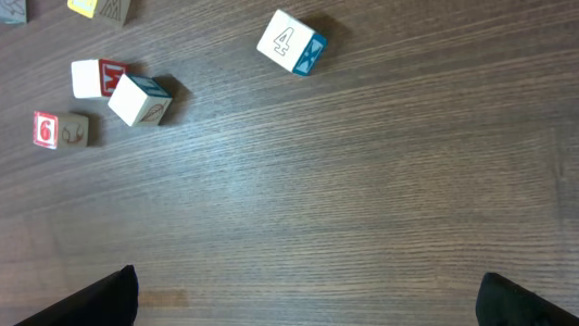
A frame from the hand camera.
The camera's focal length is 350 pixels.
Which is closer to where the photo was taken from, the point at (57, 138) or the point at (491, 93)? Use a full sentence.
Depth-wise, of the point at (57, 138) and the point at (491, 93), the nearer is the point at (491, 93).
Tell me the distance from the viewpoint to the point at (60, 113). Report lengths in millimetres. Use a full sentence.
The distance between the lens and the point at (60, 113) is 317 millimeters.
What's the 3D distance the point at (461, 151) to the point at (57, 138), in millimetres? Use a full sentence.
The Euclidean distance from the point at (461, 151) to the point at (57, 138) measures 327 millimeters.
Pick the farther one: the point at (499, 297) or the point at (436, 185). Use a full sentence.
Of the point at (499, 297) and the point at (436, 185), the camera is farther from the point at (436, 185).
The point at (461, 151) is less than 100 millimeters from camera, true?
no
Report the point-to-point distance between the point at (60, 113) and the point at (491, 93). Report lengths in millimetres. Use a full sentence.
The point at (491, 93) lies at a distance from the point at (60, 113) of about 344 millimeters.
